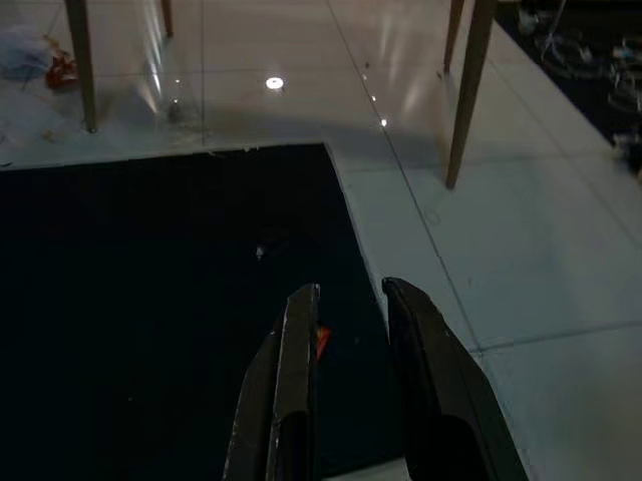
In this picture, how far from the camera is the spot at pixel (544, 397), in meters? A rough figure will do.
Looks like 0.81 m.

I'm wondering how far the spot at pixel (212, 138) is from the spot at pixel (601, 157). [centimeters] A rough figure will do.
Roughly 119 cm.

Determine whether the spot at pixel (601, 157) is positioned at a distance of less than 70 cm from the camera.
No.

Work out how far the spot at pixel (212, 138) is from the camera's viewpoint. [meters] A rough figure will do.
Somewhere near 1.17 m.

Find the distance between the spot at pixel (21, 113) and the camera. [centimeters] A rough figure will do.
About 118 cm.

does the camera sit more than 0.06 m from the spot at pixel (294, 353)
Yes.

